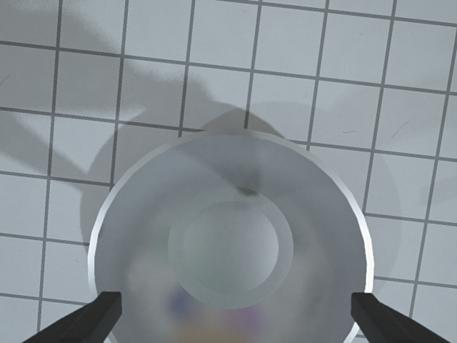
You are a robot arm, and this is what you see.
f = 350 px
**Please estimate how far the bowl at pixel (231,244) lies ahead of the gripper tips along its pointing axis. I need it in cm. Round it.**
8 cm

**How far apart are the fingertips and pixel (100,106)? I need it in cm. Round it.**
13 cm

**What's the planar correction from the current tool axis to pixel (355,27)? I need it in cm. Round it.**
7 cm to the right / 12 cm up

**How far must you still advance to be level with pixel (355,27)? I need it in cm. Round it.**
8 cm

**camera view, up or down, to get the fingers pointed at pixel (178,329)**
Down

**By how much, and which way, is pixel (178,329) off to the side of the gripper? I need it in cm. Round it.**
3 cm to the left

